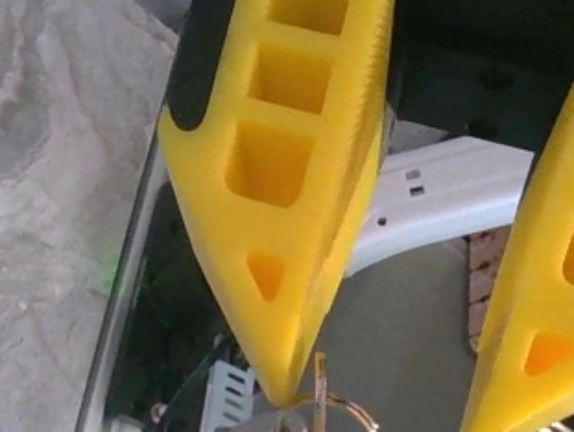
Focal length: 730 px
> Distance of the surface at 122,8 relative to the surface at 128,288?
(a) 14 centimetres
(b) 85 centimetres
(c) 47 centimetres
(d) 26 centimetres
(d)
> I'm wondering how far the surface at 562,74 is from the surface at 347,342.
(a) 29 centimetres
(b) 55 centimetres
(b)
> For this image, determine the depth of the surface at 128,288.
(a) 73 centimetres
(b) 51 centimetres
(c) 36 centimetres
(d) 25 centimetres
(b)
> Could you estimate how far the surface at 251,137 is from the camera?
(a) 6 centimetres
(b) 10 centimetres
(b)
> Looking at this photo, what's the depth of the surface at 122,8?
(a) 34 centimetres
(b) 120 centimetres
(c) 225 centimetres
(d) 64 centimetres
(d)
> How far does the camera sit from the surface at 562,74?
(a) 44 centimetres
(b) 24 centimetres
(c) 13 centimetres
(c)
